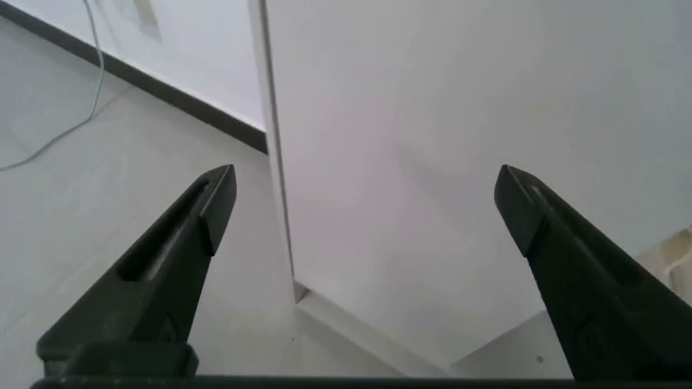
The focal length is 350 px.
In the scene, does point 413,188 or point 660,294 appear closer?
point 660,294

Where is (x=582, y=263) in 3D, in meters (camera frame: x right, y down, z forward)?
(0.056, 0.017, 0.082)

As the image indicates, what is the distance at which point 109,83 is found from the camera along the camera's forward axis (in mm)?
984

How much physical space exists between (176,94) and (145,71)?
0.366ft

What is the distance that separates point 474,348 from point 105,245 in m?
0.741

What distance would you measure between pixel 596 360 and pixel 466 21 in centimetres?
15.5

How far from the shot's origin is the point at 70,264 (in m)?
0.712

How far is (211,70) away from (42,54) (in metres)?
0.688

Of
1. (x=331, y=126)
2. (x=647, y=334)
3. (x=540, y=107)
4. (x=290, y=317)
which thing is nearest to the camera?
(x=647, y=334)

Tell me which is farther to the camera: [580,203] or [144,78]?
[144,78]

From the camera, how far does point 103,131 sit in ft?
2.952

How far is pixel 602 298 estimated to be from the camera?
0.075 m

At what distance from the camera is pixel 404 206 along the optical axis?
11.69 inches

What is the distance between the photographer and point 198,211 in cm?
9.8

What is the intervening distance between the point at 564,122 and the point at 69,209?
953 millimetres

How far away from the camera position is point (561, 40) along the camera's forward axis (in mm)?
157

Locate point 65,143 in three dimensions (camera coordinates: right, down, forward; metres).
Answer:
(-0.710, -0.125, 0.878)

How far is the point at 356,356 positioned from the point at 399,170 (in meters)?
0.503

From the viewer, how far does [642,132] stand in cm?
16.6

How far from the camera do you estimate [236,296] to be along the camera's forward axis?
69.4 cm

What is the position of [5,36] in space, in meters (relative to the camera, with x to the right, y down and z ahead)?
(-1.053, -0.485, 1.076)

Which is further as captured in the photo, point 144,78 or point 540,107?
point 144,78

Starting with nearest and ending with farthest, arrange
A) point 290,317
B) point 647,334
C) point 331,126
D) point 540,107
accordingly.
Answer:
point 647,334 < point 540,107 < point 331,126 < point 290,317
